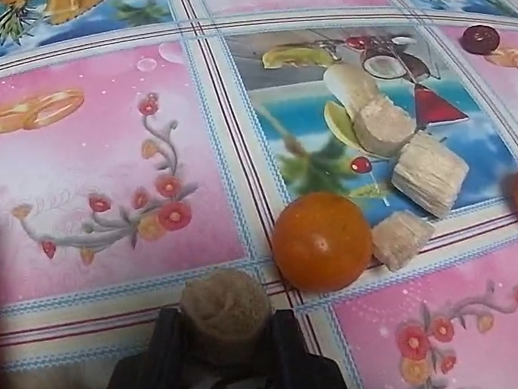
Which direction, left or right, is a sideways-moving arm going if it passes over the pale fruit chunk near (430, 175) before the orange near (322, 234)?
left
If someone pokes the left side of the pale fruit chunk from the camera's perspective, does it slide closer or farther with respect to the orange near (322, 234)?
farther
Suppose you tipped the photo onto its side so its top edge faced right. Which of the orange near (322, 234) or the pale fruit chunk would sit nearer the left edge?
the orange
